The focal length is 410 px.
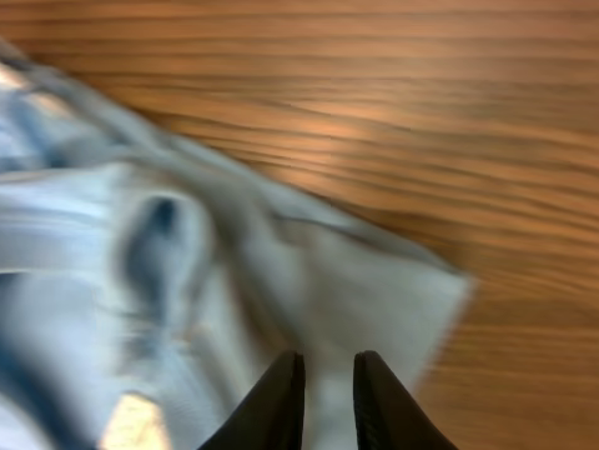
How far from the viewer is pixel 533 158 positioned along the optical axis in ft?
0.530

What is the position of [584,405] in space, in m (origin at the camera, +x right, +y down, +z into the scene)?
(0.129, 0.082, 0.173)

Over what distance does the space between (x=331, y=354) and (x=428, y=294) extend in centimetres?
4.4

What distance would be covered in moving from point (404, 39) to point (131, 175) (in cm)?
11.9

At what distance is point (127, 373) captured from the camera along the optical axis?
0.491 feet

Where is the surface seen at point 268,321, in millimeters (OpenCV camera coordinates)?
(-11, 37, 154)

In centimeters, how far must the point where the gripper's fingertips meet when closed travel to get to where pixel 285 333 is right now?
6.1

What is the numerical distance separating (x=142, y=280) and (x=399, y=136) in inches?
4.53

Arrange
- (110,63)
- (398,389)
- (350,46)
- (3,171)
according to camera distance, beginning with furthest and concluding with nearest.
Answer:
(110,63) > (350,46) > (3,171) > (398,389)

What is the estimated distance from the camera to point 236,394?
0.483 ft

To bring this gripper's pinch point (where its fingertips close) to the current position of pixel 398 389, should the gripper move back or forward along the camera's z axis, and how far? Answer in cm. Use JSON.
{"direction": "back", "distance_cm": 2.4}

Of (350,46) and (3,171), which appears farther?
(350,46)

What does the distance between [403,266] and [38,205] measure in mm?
130

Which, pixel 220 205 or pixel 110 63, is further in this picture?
pixel 110 63

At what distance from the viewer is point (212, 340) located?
0.146m

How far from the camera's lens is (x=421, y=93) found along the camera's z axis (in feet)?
0.544

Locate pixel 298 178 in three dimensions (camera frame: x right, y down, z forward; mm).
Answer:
(0, -21, 181)

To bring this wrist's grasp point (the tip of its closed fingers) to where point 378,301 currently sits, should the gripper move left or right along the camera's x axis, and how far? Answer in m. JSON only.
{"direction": "right", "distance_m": 0.025}

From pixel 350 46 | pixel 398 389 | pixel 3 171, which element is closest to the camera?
pixel 398 389

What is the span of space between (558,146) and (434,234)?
62 millimetres

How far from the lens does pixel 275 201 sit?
0.588ft

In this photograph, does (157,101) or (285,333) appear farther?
(157,101)

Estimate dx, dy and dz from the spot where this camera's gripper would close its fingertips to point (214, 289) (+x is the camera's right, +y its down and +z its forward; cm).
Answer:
(-3.6, -1.2, 5.2)

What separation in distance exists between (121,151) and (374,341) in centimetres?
12.2

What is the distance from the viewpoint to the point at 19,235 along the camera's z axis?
141 mm

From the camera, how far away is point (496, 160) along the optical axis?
16.4cm

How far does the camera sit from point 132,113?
0.622 feet
